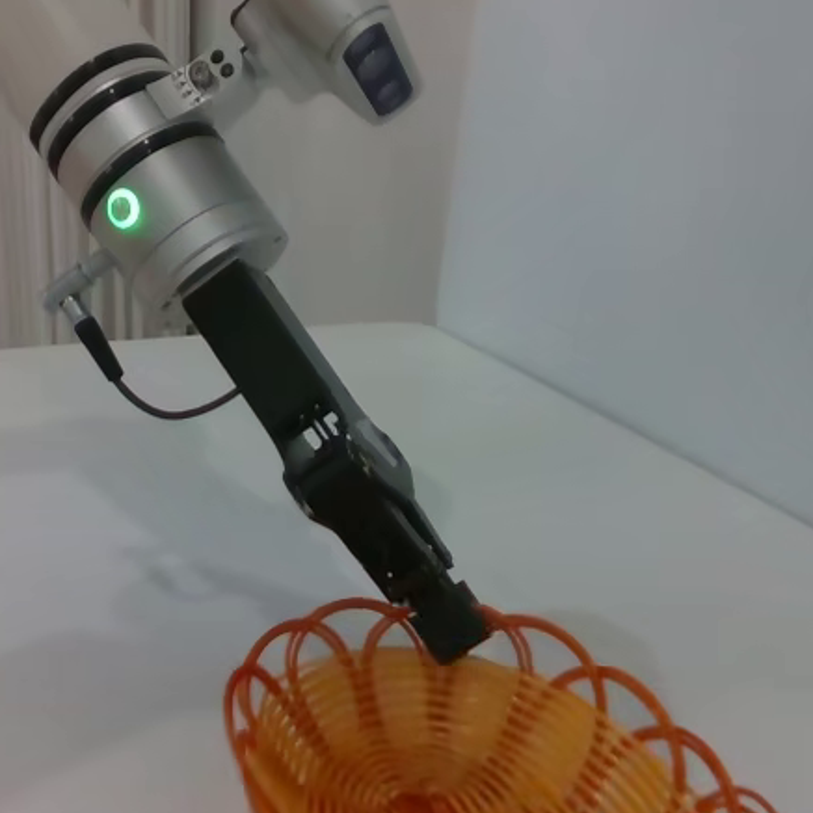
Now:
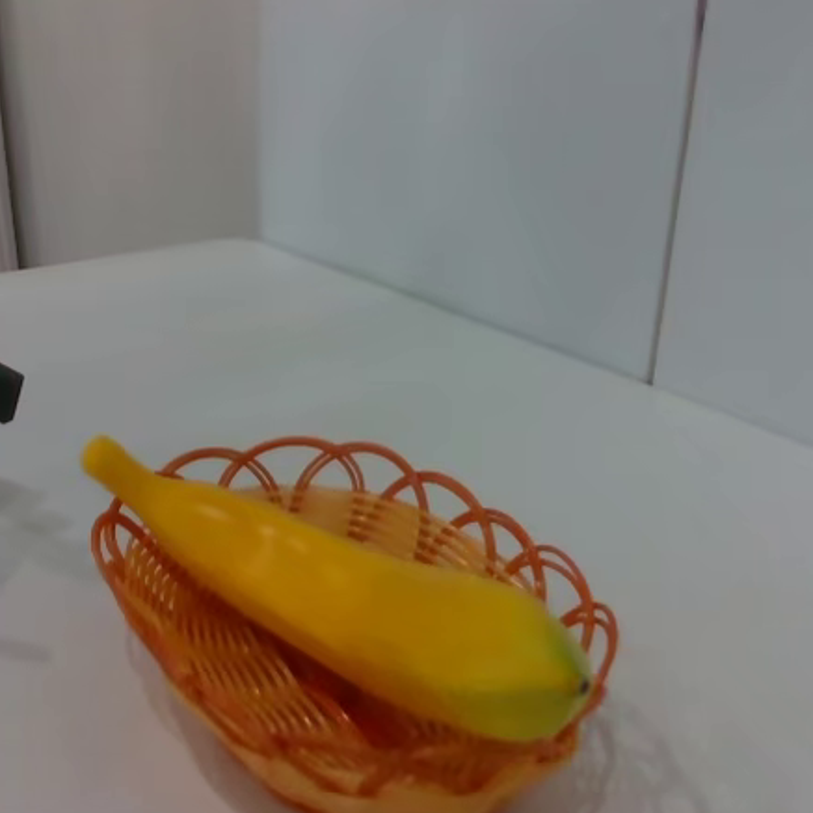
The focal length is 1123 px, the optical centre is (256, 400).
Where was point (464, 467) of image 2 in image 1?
[644, 632]
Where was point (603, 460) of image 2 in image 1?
[809, 644]
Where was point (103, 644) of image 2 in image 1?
[225, 803]
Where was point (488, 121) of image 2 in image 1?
[703, 236]
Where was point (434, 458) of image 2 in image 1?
[610, 615]
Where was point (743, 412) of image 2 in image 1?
out of view
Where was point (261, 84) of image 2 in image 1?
[454, 165]
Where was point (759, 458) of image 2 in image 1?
out of view
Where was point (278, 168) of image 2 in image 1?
[462, 253]
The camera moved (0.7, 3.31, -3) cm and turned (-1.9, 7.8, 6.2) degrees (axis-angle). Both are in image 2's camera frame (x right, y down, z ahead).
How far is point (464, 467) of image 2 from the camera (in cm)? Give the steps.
Match in image 1: (644, 632)
Lens distortion: small
Without the rotation = (644, 632) rotated by (1.9, -7.8, -6.2) degrees = (498, 552)
Disparity in y = 552 - 467 = 85 px
Pixels from centre = 552 - 400 = 152 px
Depth = (focal length · move down - pixels from centre · move ahead) / disparity = (1123 · 3.31 - 152 · (-3)) / 85 = (3717.13 - (-456)) / 85 = 4173.13 / 85 = 49.1 cm
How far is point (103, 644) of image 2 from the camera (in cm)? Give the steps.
Match in image 1: (225, 803)
Lens distortion: small
Without the rotation = (225, 803) rotated by (1.9, -7.8, -6.2) degrees = (114, 775)
Disparity in y = 775 - 644 = 131 px
Pixels from centre = 775 - 400 = 375 px
Depth = (focal length · move down - pixels from centre · move ahead) / disparity = (1123 · 3.31 - 375 · (-3)) / 131 = (3717.13 - (-1125)) / 131 = 4842.13 / 131 = 37.0 cm
